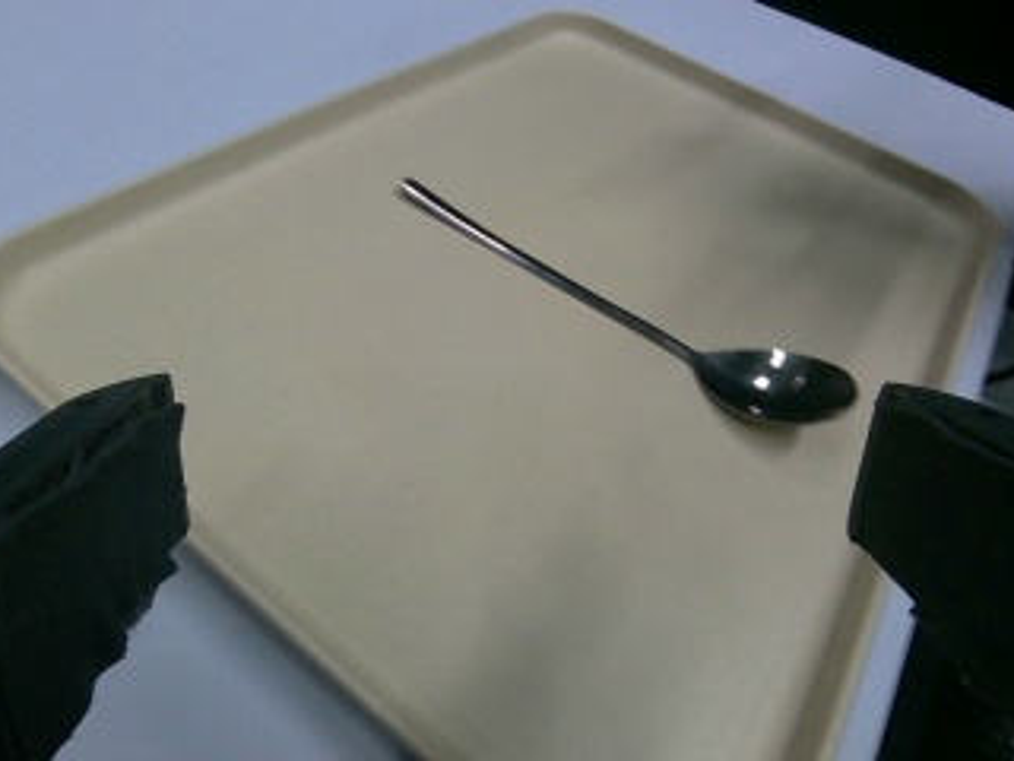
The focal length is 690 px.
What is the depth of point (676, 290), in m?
0.273
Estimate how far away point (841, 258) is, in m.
0.307
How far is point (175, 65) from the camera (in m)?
0.327
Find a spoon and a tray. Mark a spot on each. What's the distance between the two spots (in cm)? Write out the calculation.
Spoon: pixel (771, 385), depth ≈ 23.2 cm
Tray: pixel (549, 553), depth ≈ 18.8 cm
Gap across the image ≈ 9.3 cm
Depth gap = 23.2 − 18.8 = 4.4 cm
Straight-line distance = √(gap across the image² + depth gap²) = √(9.3² + 4.4²) = 10.3 cm
